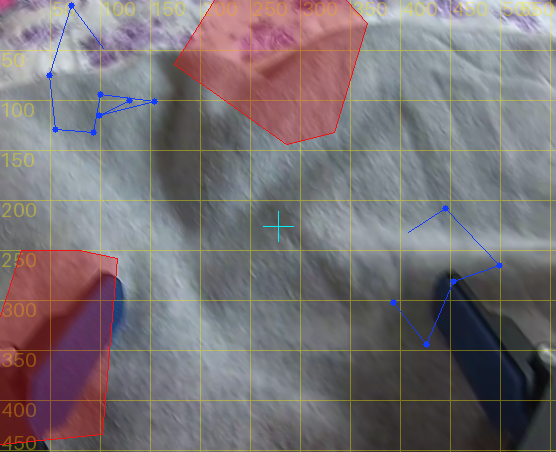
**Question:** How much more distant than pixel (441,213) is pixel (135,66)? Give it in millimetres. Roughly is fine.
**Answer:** roughly 42 mm

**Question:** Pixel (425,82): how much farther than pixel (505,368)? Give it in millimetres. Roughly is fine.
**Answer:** roughly 68 mm

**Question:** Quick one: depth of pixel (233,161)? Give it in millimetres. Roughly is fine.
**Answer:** roughly 133 mm

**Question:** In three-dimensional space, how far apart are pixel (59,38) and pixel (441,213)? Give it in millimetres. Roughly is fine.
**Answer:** roughly 314 mm

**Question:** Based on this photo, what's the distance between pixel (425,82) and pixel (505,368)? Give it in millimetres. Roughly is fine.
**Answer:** roughly 112 mm

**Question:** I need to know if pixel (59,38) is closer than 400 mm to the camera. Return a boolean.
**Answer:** true

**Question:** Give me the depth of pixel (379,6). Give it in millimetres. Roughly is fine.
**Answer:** roughly 264 mm

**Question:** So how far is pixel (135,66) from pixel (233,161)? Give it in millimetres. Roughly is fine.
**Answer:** roughly 80 mm

